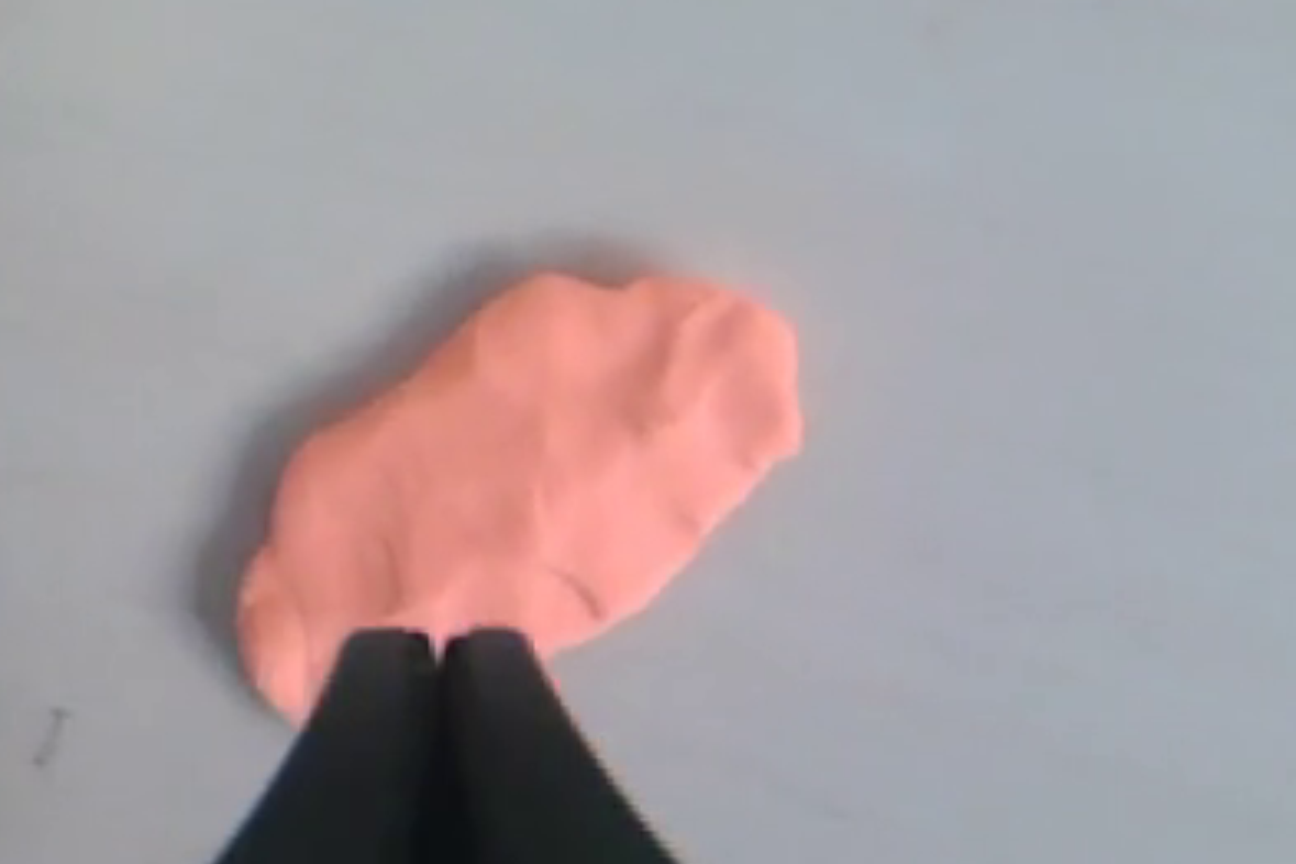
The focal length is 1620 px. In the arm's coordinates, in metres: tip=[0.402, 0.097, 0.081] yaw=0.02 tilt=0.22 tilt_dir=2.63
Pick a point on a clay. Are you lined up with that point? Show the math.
Clay: at (529, 486)
Spot straight below the gripper: (559, 394)
Offset right in the image ≈ -0.003 m
Offset up in the image ≈ -0.012 m
Image right, in the arm's axes = (cos(yaw), sin(yaw)) = (cos(0.02), sin(0.02)) = (1.000, 0.020)
Image up, in the arm's axes = (-sin(yaw), cos(yaw)) = (-0.020, 1.000)
Move = offset right * image right + offset up * image up = -0.003 * (1.000, 0.020) + (-0.012) * (-0.020, 1.000) = (-0.003, -0.012) m
Goal = tip + move = (0.402, 0.097) + (-0.003, -0.012) = (0.399, 0.085) m
Length of the move = sqrt((-0.003)^2 + (-0.012)^2) = 0.012 m
Lined up (within 0.02 m)? 0.012 < 0.02, so yes
